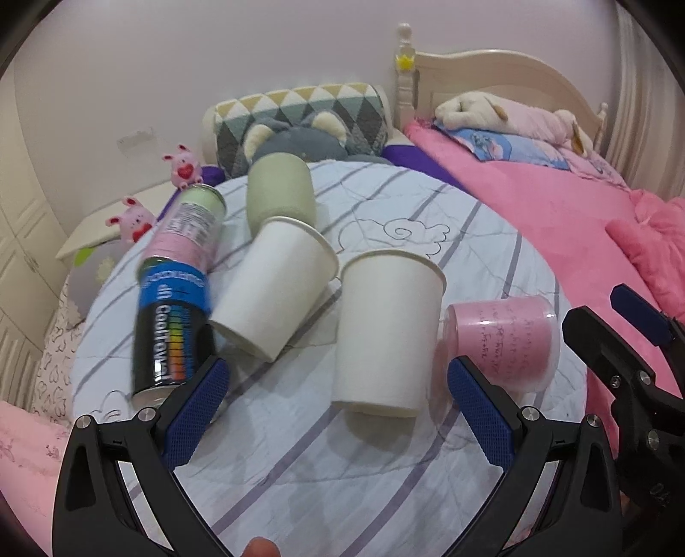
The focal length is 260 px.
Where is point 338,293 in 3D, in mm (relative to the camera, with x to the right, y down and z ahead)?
(2, 10, 220)

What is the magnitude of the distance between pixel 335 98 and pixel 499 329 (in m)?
1.007

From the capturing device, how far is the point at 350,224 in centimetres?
28.6

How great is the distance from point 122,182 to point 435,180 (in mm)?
1500

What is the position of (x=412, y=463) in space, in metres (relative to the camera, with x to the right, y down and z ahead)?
(0.045, 0.108, 0.125)

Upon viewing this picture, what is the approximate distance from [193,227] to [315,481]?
226mm

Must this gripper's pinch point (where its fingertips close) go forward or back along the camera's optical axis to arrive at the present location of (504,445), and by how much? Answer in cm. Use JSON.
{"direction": "back", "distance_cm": 7.4}

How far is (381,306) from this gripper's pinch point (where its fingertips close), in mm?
33

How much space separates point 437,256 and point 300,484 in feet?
0.731

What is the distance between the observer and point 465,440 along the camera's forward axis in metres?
0.130

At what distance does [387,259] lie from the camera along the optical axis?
0.150m

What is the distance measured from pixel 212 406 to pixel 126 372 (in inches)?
6.29

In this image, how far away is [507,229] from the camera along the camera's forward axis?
27.0 cm

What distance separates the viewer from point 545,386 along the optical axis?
0.116m

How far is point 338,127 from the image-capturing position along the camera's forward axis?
79.2cm

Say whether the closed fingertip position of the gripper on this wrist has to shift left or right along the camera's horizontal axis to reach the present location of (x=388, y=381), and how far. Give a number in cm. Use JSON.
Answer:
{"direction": "right", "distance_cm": 2.5}

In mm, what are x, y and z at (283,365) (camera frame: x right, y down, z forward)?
(-38, 59, 179)

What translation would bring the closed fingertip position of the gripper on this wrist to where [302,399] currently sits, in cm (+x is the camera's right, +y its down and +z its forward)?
(-2.3, 4.2, 3.0)

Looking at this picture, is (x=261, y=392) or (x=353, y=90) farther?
(x=353, y=90)

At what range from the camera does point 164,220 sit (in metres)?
0.215

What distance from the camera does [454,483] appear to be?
0.111m

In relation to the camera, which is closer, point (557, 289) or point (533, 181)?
point (557, 289)

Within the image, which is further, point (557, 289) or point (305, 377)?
point (557, 289)

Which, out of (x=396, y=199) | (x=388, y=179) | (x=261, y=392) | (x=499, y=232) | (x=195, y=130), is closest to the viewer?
(x=261, y=392)

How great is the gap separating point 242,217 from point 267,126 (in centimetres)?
65.2

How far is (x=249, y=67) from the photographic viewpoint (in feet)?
2.515

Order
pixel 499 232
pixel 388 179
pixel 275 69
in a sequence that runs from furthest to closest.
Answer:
pixel 275 69, pixel 388 179, pixel 499 232
